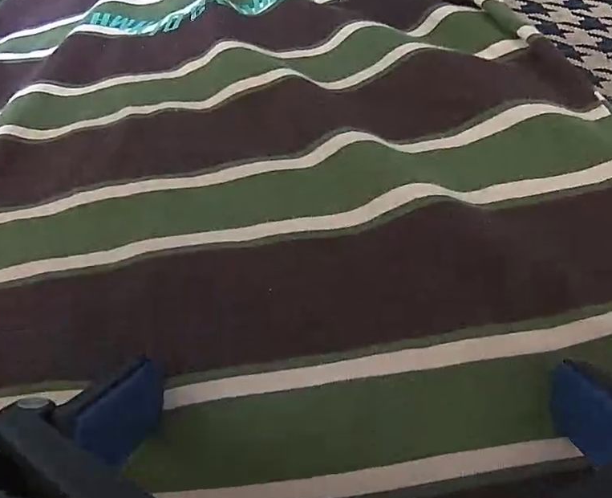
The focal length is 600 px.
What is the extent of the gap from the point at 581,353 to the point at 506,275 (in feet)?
0.099

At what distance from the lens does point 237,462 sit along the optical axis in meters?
0.140

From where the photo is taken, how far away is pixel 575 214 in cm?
16.5

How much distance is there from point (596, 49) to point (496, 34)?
0.053 metres

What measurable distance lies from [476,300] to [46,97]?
21.6 centimetres

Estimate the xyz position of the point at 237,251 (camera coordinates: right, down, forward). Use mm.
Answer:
(-21, 1, 179)

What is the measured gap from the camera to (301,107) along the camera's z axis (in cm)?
22.3

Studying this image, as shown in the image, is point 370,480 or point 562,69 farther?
point 562,69

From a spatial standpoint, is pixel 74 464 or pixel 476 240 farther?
pixel 476 240

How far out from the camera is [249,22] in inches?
11.02

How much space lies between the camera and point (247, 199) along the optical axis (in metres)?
0.194

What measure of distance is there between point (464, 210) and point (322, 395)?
0.227 feet

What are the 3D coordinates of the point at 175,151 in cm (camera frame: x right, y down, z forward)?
(-4.9, -3.6, 22.0)

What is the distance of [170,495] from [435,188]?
11.7 cm

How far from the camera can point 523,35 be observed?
0.221 m

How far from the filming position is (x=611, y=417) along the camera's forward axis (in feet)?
0.311

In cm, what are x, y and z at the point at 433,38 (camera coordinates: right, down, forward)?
(5.3, -8.9, 23.8)

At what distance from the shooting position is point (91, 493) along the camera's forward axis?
0.068 metres

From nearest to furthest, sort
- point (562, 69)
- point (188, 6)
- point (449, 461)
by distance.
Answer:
1. point (449, 461)
2. point (562, 69)
3. point (188, 6)

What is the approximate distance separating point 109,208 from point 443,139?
0.118 meters

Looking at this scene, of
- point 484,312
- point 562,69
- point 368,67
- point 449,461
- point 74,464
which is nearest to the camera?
point 74,464

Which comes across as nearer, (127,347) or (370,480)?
(370,480)

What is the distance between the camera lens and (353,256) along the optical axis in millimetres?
171
